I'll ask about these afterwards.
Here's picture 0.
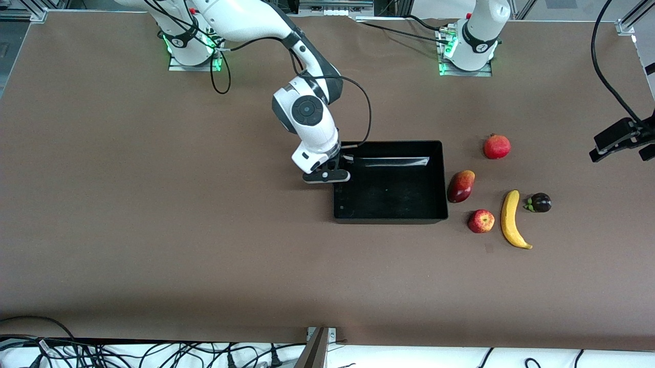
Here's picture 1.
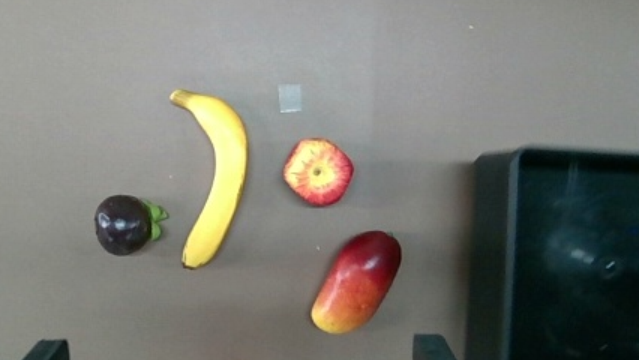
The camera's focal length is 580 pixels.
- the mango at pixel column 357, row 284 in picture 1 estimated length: 119 mm
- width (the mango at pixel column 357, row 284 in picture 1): 64 mm
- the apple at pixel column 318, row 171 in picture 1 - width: 66 mm
